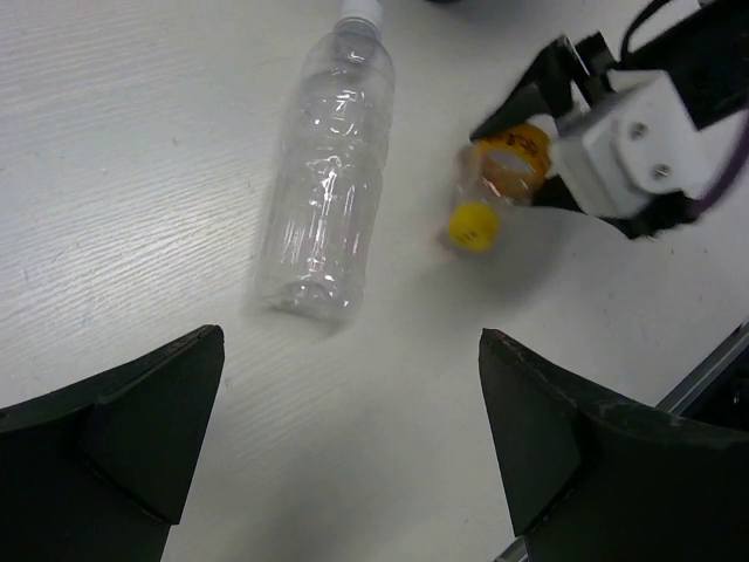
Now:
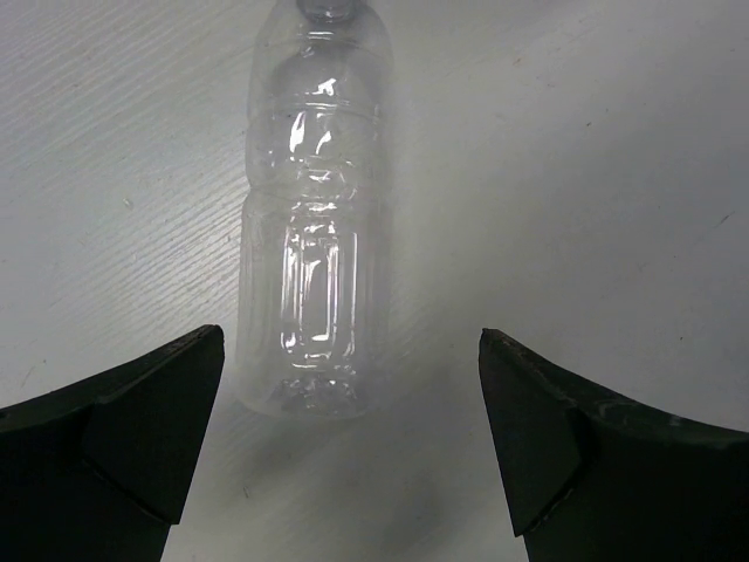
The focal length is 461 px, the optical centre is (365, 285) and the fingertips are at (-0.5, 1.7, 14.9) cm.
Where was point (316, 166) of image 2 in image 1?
[341, 136]
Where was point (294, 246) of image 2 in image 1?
[316, 189]
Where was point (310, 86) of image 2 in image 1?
[342, 86]
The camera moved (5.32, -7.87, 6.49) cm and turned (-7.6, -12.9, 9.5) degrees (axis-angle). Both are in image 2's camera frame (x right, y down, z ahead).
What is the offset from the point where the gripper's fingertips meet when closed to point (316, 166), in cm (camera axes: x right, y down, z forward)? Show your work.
In image 1: (341, 136)
Lens distortion: small
Without the rotation = (341, 136) rotated by (7.6, 12.9, -9.5) degrees = (415, 61)
Shift in y = 61 - 166 = -105 px
Pixels from centre = 61 - 285 = -224 px
Depth = (focal length * move down - pixels from centre * move ahead) / shift = (461 * (-7.87) - (-224) * 6.49) / (-105) = (-3628.07 - (-1453.76)) / (-105) = -2174.31 / (-105) = 20.7 cm
Right of the camera = (x - centre x) * depth / focal length = (316 - 365) * 20.7 / 461 = -2.2 cm
Down from the camera = (y - centre y) * depth / focal length = (166 - 285) * 20.7 / 461 = -5.3 cm
Offset = (right, down, depth) - fingertips = (-2.2, -5.3, 20.7) - (-0.5, 1.7, 14.9) = (-1.7, -7.0, 5.8) cm
If I closed now, would that point be between the fingertips? no
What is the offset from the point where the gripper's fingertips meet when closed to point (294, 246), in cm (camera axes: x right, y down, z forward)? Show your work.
In image 1: (316, 189)
Lens distortion: small
Without the rotation = (316, 189) rotated by (7.6, 12.9, -9.5) degrees = (399, 124)
Shift in y = 124 - 246 = -122 px
Pixels from centre = 124 - 285 = -161 px
Depth = (focal length * move down - pixels from centre * move ahead) / shift = (461 * (-7.87) - (-161) * 6.49) / (-122) = (-3628.07 - (-1044.89)) / (-122) = -2583.18 / (-122) = 21.2 cm
Right of the camera = (x - centre x) * depth / focal length = (294 - 365) * 21.2 / 461 = -3.3 cm
Down from the camera = (y - centre y) * depth / focal length = (246 - 285) * 21.2 / 461 = -1.8 cm
Offset = (right, down, depth) - fingertips = (-3.3, -1.8, 21.2) - (-0.5, 1.7, 14.9) = (-2.8, -3.5, 6.3) cm
If I closed now, would that point be between the fingertips? no
